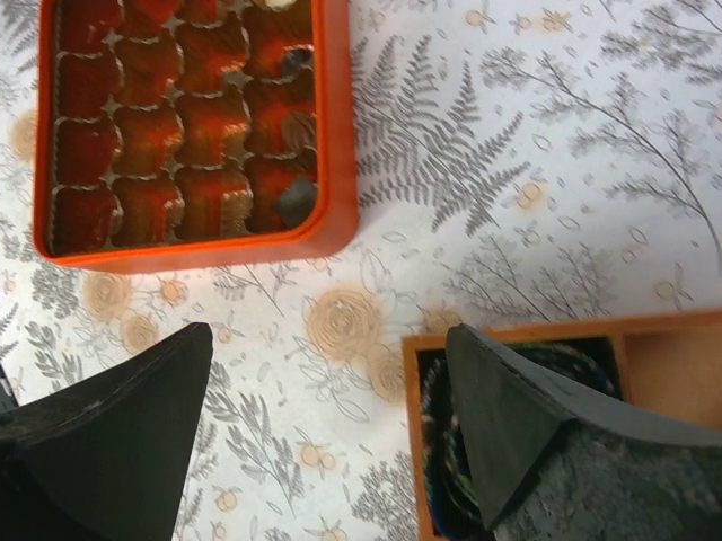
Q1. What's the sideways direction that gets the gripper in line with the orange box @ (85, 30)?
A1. Left.

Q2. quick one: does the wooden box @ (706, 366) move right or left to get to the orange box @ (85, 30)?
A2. Left.

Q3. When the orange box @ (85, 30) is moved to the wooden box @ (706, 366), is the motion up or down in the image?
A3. Down.

